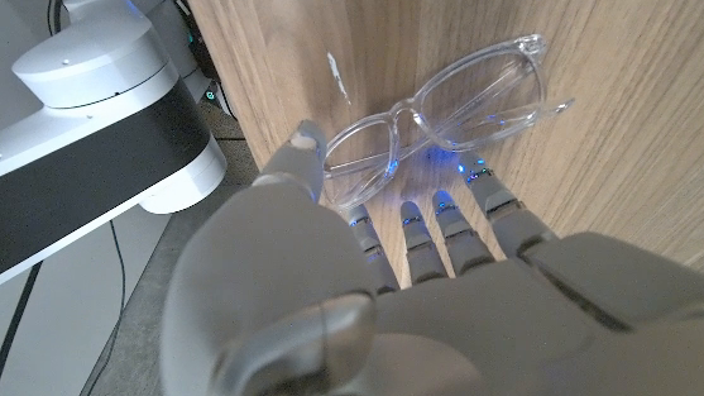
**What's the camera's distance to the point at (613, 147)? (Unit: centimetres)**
Its depth is about 18.2 cm.

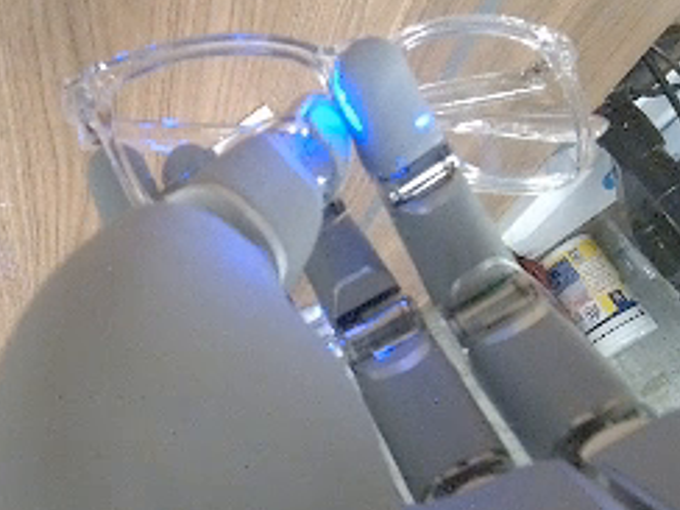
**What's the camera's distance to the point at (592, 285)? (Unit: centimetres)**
Its depth is about 129.4 cm.

